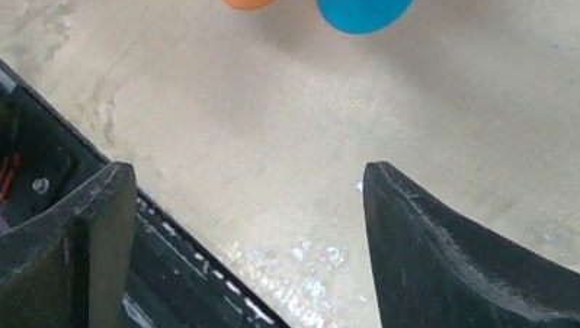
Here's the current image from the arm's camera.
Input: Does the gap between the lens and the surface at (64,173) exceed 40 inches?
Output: Nope.
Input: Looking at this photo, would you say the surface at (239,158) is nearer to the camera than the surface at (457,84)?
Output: Nope.
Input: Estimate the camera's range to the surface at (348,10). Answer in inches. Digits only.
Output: 16.8
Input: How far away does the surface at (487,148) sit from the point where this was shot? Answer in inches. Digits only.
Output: 14.5
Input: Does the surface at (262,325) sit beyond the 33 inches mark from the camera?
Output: Nope.
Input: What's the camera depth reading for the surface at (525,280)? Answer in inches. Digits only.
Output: 3.2
